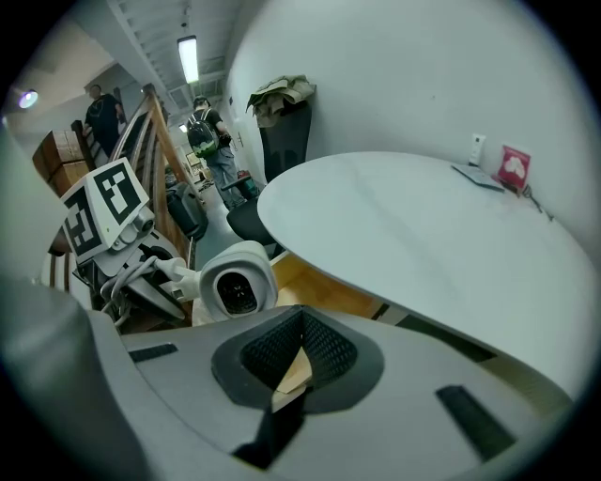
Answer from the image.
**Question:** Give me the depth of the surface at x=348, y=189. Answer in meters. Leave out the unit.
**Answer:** 0.234

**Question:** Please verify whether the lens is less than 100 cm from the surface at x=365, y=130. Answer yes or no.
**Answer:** yes

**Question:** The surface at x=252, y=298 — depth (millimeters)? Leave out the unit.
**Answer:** 110

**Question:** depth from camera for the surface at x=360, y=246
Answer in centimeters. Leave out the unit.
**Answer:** 13.4

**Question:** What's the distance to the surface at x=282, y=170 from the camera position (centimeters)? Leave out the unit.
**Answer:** 92.4

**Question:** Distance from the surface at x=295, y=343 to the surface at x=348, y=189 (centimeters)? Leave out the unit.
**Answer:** 23.2

